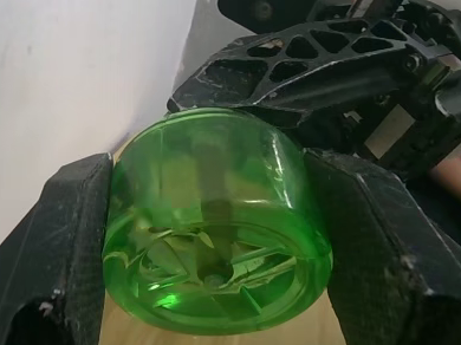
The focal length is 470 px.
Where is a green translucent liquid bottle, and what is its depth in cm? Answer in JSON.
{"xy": [216, 249], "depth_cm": 8.2}
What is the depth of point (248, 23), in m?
0.17
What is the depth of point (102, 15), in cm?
42.0
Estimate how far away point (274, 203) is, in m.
0.08
